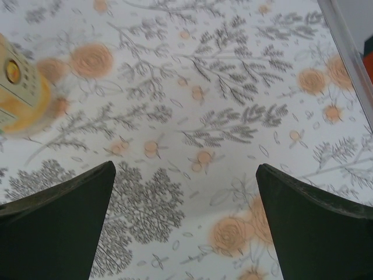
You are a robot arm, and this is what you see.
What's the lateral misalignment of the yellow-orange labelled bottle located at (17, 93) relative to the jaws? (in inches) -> Seen from the wrist camera, the yellow-orange labelled bottle located at (17, 93) is offset from the fingertips by 4.5 inches left.
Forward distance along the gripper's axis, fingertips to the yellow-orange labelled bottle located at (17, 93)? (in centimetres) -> In the gripper's forward direction, the gap from the tips to the yellow-orange labelled bottle located at (17, 93) measures 4.0 centimetres.
